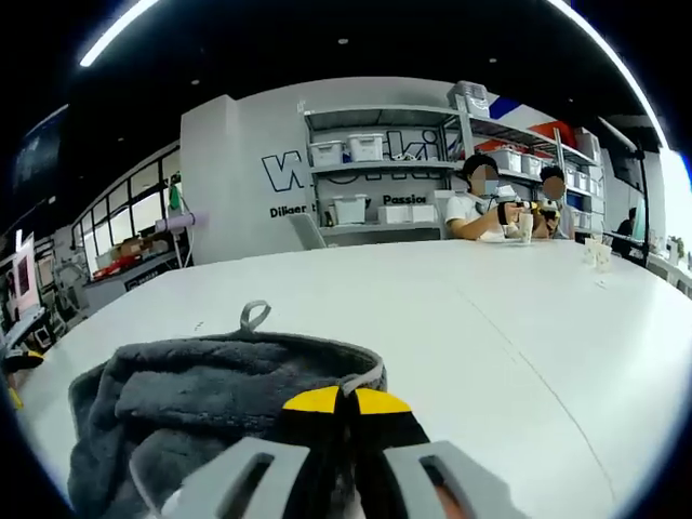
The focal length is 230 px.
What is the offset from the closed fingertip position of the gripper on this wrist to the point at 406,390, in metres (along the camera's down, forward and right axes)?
(0.055, 0.073, 0.047)

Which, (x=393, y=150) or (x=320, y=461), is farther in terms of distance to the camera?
(x=393, y=150)

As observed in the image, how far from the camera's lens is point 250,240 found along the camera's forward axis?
2450 millimetres

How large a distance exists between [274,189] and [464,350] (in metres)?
2.54

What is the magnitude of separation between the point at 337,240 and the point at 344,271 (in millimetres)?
1838

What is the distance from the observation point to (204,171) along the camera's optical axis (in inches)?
81.25

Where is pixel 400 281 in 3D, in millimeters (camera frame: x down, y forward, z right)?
(5, 487, 116)

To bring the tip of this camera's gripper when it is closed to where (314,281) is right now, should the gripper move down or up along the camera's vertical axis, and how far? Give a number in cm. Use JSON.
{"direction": "up", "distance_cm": 5.0}

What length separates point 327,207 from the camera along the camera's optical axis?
2383 millimetres

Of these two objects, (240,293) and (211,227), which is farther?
(211,227)

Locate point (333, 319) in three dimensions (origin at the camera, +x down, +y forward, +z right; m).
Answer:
(0.064, 0.359, -0.022)

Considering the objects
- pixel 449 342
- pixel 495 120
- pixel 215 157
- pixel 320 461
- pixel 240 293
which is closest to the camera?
pixel 320 461

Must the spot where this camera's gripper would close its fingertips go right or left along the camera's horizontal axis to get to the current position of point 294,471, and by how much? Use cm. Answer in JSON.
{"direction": "left", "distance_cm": 2.8}

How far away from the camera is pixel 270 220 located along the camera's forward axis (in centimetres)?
242.7

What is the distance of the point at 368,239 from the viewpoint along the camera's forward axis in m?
2.41

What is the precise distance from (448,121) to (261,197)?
2.23 meters

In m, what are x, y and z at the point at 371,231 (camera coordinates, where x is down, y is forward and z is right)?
(-0.504, 2.371, 0.257)

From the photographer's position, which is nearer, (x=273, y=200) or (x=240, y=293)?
(x=240, y=293)

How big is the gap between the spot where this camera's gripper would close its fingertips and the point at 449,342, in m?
0.18

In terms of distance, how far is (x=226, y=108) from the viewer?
5.921 ft

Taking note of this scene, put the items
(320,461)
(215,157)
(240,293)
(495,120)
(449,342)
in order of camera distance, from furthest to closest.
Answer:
1. (215,157)
2. (495,120)
3. (240,293)
4. (449,342)
5. (320,461)

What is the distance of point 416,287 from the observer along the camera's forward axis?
448 mm

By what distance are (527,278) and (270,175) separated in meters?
2.53

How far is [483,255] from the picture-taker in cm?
63.2

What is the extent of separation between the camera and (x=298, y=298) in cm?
44.9

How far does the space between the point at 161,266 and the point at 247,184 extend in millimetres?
1347

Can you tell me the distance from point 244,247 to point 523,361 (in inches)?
106.06
